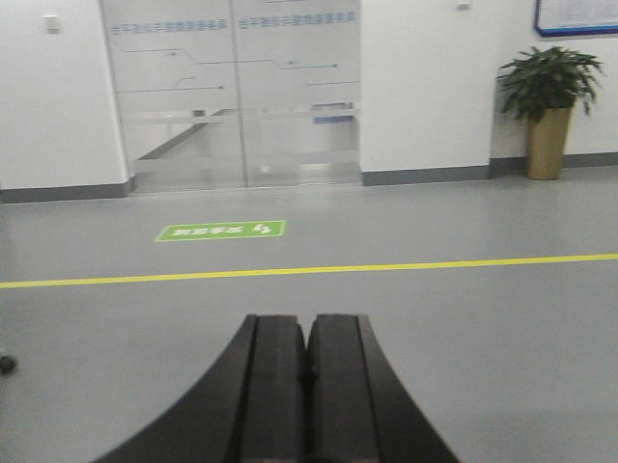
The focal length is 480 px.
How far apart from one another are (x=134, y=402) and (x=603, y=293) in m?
1.78

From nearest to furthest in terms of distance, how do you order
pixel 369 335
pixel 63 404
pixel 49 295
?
pixel 369 335 → pixel 63 404 → pixel 49 295

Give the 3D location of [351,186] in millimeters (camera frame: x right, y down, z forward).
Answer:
(412, -186, 3541)

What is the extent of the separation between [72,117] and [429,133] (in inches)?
99.41

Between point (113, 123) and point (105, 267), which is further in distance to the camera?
point (113, 123)

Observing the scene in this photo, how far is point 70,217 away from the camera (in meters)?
3.20

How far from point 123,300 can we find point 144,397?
69.2 cm

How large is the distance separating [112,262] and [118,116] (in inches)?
54.96

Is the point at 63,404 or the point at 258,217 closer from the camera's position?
the point at 63,404

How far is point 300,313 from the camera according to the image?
1864 millimetres

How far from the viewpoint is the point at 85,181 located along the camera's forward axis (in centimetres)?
351.0

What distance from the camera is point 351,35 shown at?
3273 millimetres

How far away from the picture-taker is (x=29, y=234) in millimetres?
2916

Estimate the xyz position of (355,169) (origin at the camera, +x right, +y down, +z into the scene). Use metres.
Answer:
(0.441, -0.315, 3.539)

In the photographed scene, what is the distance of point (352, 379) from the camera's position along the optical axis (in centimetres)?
10.4

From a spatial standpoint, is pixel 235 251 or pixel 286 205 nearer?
pixel 235 251

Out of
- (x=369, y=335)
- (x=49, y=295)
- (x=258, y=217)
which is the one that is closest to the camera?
(x=369, y=335)

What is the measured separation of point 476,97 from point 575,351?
2.23 meters

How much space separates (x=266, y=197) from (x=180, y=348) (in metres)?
1.80

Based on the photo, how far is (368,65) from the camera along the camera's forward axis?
3.30 m

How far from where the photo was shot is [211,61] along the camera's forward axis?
3329mm

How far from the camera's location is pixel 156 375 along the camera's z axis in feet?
5.10

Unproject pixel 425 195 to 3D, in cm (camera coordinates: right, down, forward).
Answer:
(87.5, -11.1, 324.1)
